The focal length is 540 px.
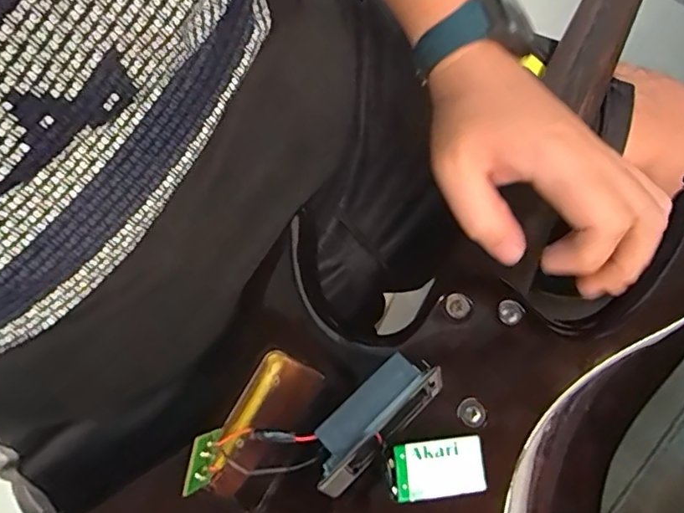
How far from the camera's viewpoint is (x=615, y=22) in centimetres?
41.2

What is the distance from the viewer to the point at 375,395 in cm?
26.8

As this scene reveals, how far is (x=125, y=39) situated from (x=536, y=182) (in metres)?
0.194

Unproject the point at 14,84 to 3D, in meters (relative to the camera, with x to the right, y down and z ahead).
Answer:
(-0.106, -0.058, 0.198)

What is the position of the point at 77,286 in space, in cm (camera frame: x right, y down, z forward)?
(-11.2, 1.2, 26.1)

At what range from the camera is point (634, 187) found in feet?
0.851

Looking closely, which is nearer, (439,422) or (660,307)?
(439,422)

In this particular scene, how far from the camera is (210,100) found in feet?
0.837

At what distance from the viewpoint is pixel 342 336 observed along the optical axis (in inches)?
12.52

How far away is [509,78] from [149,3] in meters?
0.188

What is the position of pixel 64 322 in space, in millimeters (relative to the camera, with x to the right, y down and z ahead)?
(-120, 29, 269)

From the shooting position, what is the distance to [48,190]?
23.9 centimetres

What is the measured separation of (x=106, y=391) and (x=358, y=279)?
0.545 feet

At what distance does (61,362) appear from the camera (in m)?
0.287

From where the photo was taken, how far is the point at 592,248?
25.5 cm

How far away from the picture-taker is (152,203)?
25.7cm

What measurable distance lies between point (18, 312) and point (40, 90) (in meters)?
0.104

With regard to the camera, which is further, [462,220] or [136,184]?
[462,220]

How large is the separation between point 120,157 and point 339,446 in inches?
6.32

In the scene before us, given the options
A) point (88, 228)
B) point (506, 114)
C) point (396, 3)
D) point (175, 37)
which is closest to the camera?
point (175, 37)

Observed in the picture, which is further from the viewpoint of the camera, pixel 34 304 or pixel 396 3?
pixel 396 3

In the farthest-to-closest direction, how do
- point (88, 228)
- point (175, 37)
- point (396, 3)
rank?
point (396, 3)
point (88, 228)
point (175, 37)

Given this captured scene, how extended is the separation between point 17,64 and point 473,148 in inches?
7.62
